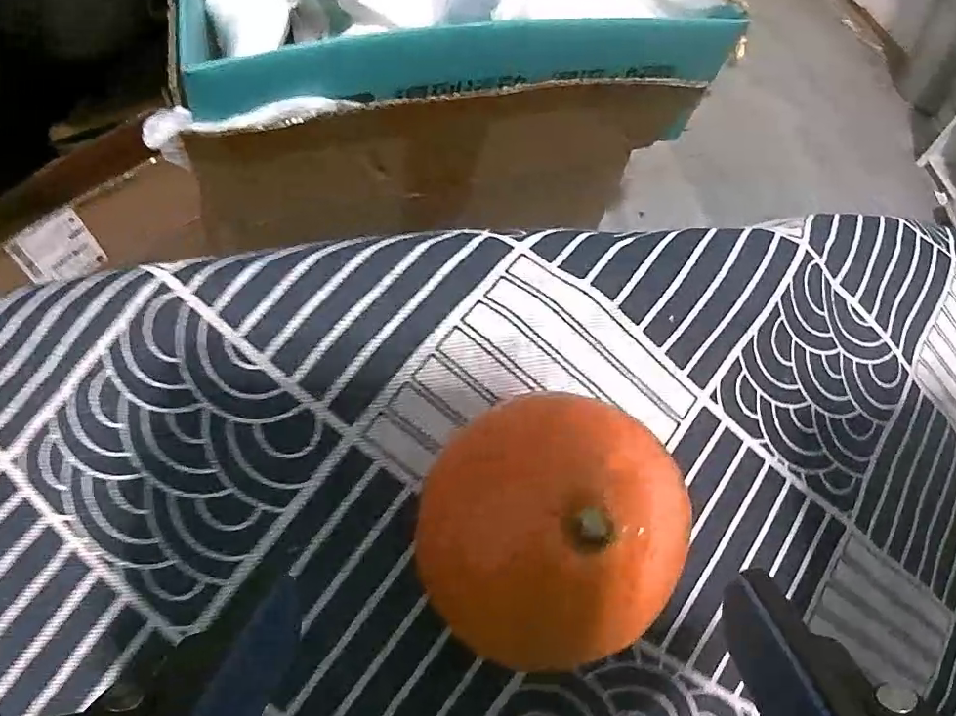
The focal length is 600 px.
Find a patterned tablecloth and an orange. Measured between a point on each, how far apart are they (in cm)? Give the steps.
Patterned tablecloth: at (222, 435), depth: about 14.6 cm
Orange: at (551, 529), depth: about 11.0 cm
Offset in the image plane: about 8.5 cm
Depth offset = 14.6 - 11.0 = 3.6 cm
Distance = sqrt(offset in the image plane^2 + depth offset^2) = sqrt(8.5^2 + 3.6^2) = 9.2 cm
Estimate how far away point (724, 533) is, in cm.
17.4
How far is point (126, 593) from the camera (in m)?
0.127
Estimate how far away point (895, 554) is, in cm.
18.4
